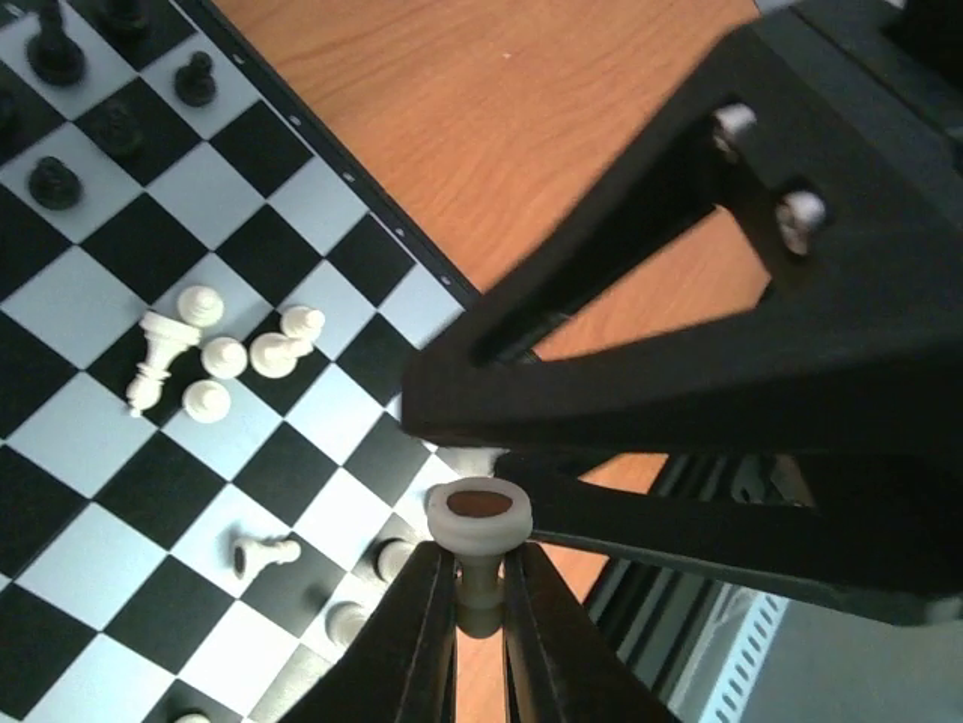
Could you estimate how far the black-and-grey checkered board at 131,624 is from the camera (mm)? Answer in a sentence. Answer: From where the picture was taken, the black-and-grey checkered board at 131,624 is about 205 millimeters away.
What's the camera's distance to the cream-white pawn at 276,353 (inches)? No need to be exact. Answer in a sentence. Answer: Relative to the camera, the cream-white pawn at 276,353 sits at a depth of 9 inches.
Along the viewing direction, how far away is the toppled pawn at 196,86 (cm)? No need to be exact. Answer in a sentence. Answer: The camera is separated from the toppled pawn at 196,86 by 22 centimeters.
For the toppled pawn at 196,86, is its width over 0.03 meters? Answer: Nope
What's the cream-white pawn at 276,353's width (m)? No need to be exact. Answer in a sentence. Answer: The real width of the cream-white pawn at 276,353 is roughly 0.02 meters.
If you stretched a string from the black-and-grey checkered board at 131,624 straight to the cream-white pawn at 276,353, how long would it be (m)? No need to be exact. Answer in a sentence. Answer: The estimated distance from the cream-white pawn at 276,353 to the black-and-grey checkered board at 131,624 is 0.11 meters.
